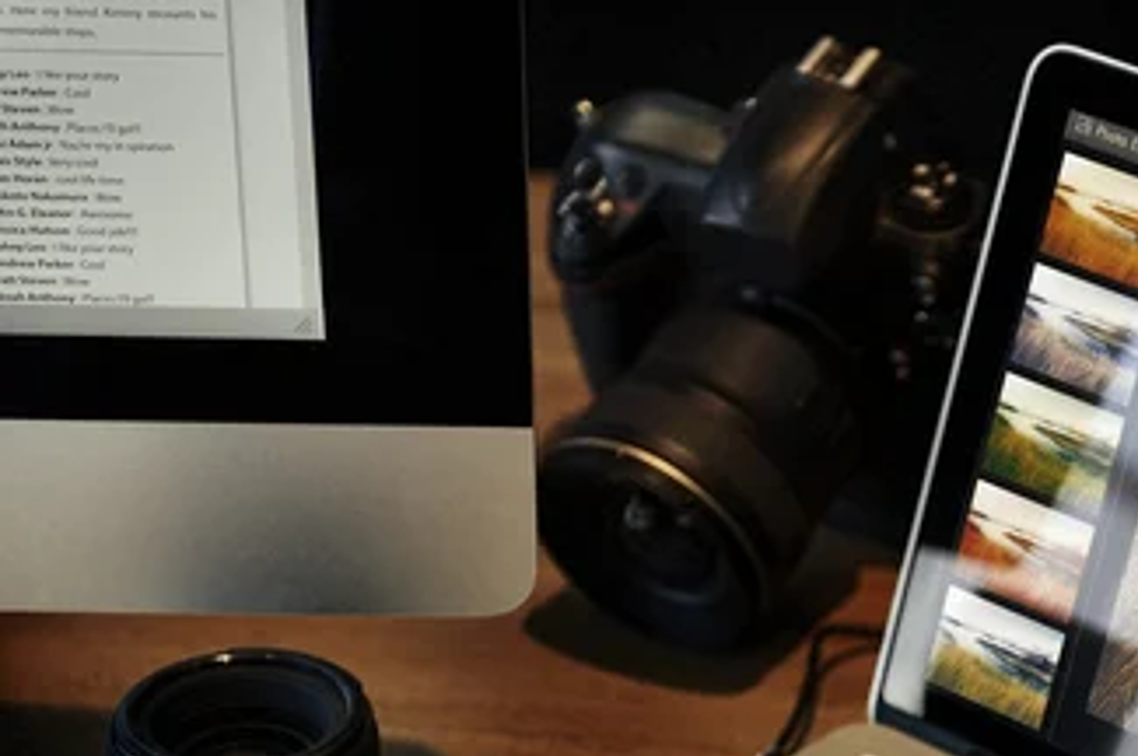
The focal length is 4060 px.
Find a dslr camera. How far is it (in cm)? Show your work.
Position in the image: (751, 334)
Edges: (653, 635), (842, 47)
Size in pixels = √((842 - 653)² + (635 - 47)²) = 618 px
True size ≈ 17.6 cm
Distance = focal length × true size / size in pixels = 4060 × 17.6 / 618 = 115.6 cm
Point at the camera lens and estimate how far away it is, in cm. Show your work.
Position in the image: (702, 477)
Edges: (607, 610), (796, 334)
Size in pixels = √((796 - 607)² + (610 - 334)²) = 335 px
True size ≈ 9.4 cm
Distance = focal length × true size / size in pixels = 4060 × 9.4 / 335 = 113.9 cm
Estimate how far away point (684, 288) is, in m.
1.19
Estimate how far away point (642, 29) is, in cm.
129.2
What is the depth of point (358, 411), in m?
1.04
